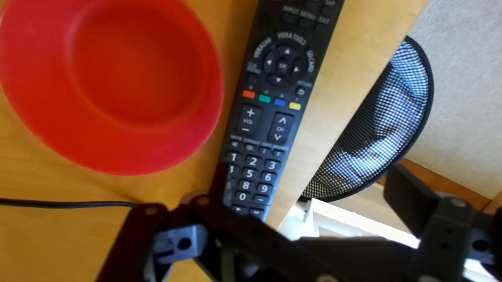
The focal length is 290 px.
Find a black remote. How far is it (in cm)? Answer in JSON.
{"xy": [293, 26], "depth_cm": 17.3}
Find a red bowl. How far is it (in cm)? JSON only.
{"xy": [112, 80], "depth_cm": 20.1}
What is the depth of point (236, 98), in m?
0.19
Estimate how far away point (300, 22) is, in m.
0.17
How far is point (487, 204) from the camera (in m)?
1.25
